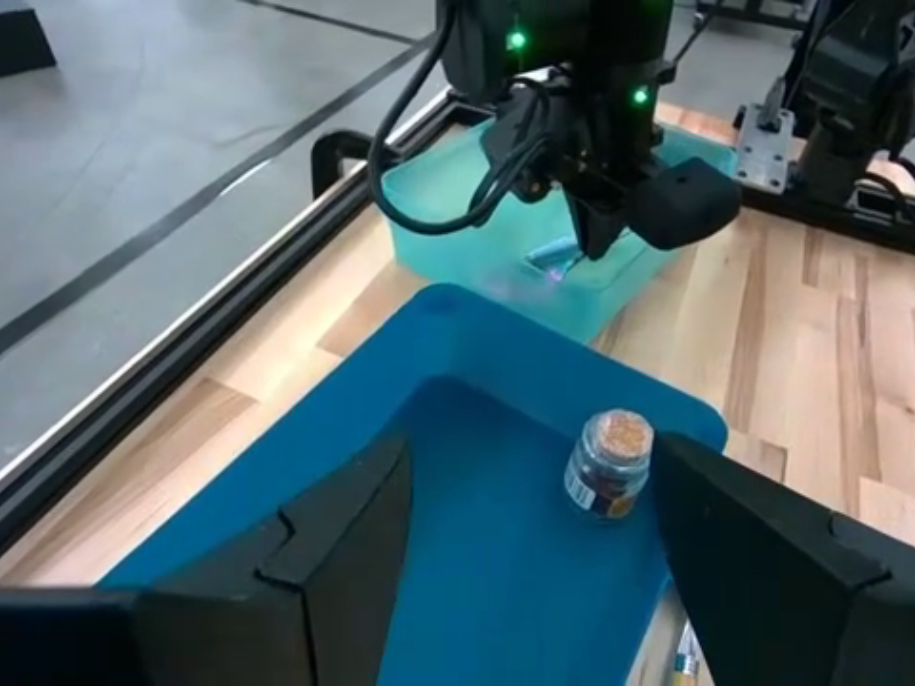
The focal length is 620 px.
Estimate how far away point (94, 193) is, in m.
2.065
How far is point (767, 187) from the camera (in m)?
0.573
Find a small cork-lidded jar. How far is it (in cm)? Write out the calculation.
Position in the image: (609, 464)
Endpoints: (594, 511), (627, 411)
Size in pixels = sqrt((627 - 594)^2 + (511 - 411)^2) = 105 px
True size: about 5.7 cm
Depth = focal length * true size / size in pixels = 620 * 5.7 / 105 = 33.7 cm
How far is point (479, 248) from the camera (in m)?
0.411
